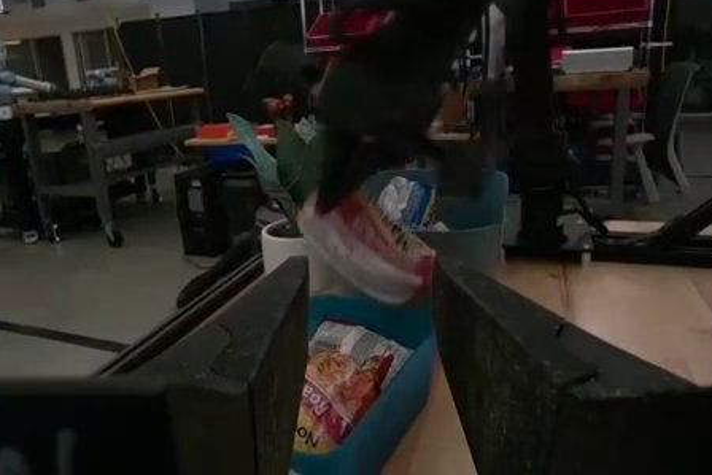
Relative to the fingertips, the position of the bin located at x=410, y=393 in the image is lower.
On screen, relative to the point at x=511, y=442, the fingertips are higher.
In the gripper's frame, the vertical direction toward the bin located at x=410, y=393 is down.
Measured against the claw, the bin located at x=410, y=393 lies right.
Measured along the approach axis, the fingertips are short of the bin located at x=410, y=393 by 8.6in.
